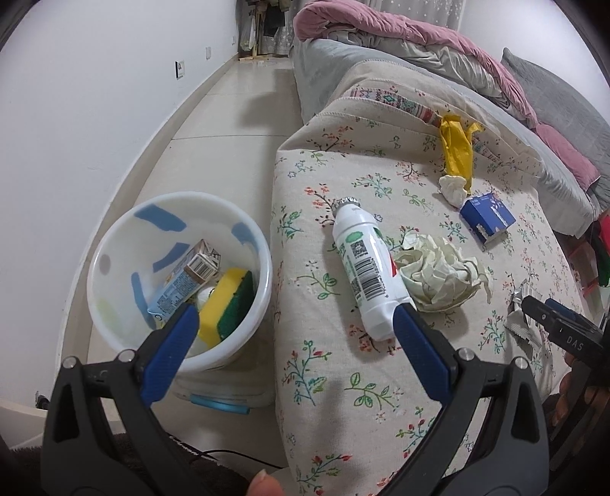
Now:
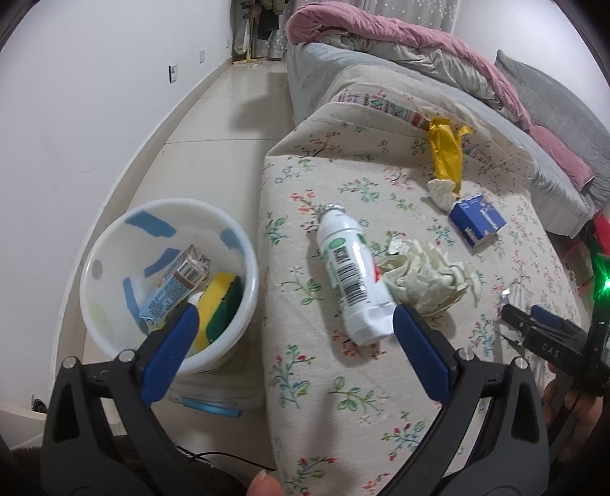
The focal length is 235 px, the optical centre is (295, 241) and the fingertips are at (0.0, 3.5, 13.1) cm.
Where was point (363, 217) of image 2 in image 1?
[377, 212]
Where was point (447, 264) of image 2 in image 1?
[461, 259]
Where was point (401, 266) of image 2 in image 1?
[416, 261]
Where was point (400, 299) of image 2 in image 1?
[416, 294]
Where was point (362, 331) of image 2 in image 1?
[380, 326]
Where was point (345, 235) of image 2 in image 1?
[362, 229]
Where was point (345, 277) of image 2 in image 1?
[363, 271]
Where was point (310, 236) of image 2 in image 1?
[325, 230]
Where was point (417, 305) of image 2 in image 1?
[433, 300]
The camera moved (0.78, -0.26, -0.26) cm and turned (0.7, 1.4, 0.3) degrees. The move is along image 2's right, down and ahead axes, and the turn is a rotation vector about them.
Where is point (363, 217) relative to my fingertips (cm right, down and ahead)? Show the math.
Same point in image 1: (377, 212)
Lens distortion: small
With the camera's turn undone = (377, 212) rotated by (-0.7, -1.4, -0.3) degrees = (370, 215)
Shift in x = 370 − 363 = 7 px, too small to triangulate
Depth by eye ≈ 23.3 cm
Right of the camera ≈ 7.0 cm
Down from the camera ≈ -2.4 cm
From the fingertips = (right, down, depth) − fingertips = (7.0, -2.4, 23.3) − (0.0, 3.5, 13.1) = (7.0, -5.9, 10.2) cm
Between the fingers? no
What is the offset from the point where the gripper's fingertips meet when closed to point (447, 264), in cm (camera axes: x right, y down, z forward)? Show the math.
Same point in image 1: (461, 259)
Lens distortion: too large to triangulate
Depth by eye ≈ 15.8 cm
Right of the camera ≈ 12.1 cm
Down from the camera ≈ 1.8 cm
From the fingertips = (right, down, depth) − fingertips = (12.1, 1.8, 15.8) − (0.0, 3.5, 13.1) = (12.1, -1.7, 2.7) cm
Between the fingers? no
